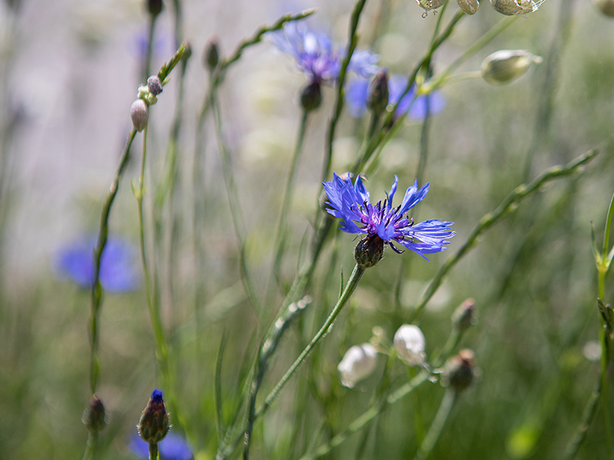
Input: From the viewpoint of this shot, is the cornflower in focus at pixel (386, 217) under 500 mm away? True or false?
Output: true
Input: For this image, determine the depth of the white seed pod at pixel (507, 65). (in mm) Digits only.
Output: 256
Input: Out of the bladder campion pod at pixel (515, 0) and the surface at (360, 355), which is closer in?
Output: bladder campion pod at pixel (515, 0)
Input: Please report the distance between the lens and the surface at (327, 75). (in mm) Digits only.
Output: 275
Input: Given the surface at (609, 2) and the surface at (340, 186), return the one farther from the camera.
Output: surface at (609, 2)
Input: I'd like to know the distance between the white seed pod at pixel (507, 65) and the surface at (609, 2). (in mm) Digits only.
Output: 37
